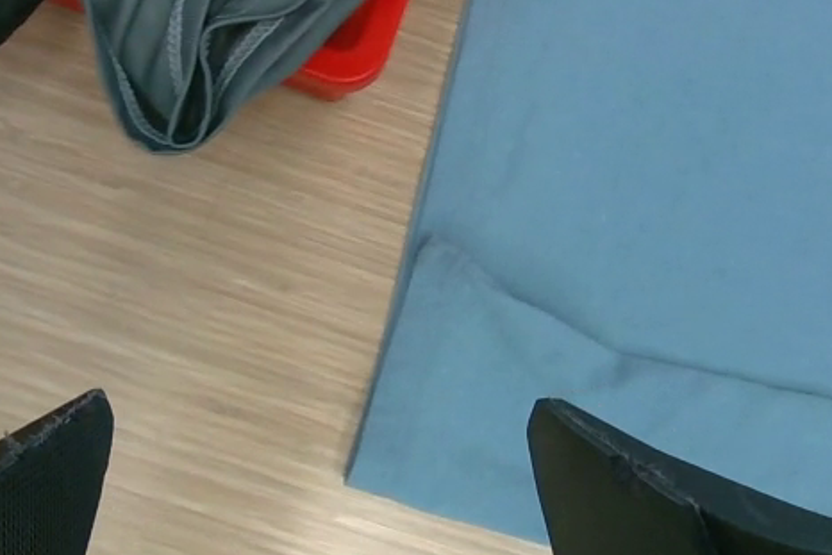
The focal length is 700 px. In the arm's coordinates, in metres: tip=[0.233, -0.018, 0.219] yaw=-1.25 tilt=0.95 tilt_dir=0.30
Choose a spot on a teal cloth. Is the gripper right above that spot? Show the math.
Teal cloth: at (672, 161)
Going straight down, the gripper lands at: (316, 390)
Gap right in the picture ≈ 0.186 m
Gap up in the picture ≈ 0.119 m
Picture right, in the arm's axes = (cos(yaw), sin(yaw)) = (cos(-1.25), sin(-1.25)) = (0.315, -0.949)
Picture up, in the arm's axes = (-sin(yaw), cos(yaw)) = (0.949, 0.315)
Move = gap right × picture right + gap up × picture up = 0.186 × (0.315, -0.949) + 0.119 × (0.949, 0.315) = (0.172, -0.139) m
New position = tip + move = (0.233, -0.018) + (0.172, -0.139) = (0.405, -0.157) m
Length of the move = √(0.172² + (-0.139)²) = 0.221 m
Lined up (within 0.02 m)? 0.221 ≥ 0.02, so no
